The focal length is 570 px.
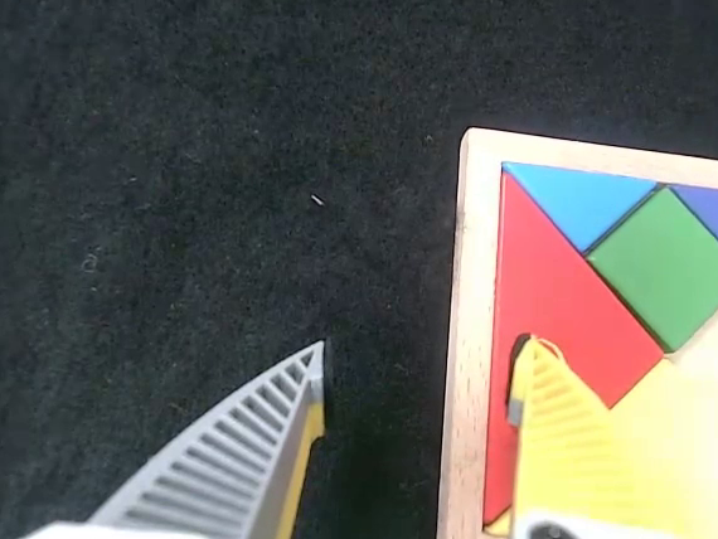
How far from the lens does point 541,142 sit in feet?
0.56

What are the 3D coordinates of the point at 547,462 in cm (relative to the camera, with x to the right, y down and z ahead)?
(3.1, 3.2, 9.5)

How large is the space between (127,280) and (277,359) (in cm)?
4.6

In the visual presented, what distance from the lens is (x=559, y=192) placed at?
16.7cm

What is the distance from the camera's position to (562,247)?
0.534 ft

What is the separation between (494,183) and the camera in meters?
0.17

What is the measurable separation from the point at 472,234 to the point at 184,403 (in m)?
0.09

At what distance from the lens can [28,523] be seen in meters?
0.14

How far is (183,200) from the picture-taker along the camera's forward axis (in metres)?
0.16

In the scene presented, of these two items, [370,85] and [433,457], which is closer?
[433,457]

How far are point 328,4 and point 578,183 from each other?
0.311ft

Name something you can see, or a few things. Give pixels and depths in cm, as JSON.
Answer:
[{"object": "red triangle", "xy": [553, 302], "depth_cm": 15.9}, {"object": "wooden tray", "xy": [470, 289], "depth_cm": 15.9}, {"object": "black desk", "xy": [194, 163], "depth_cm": 16.6}]

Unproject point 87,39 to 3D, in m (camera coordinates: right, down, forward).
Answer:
(-0.080, -0.068, 0.170)

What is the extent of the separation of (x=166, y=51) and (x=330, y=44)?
0.162 ft

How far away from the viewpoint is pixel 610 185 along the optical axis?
0.553 ft

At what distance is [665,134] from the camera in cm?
18.2
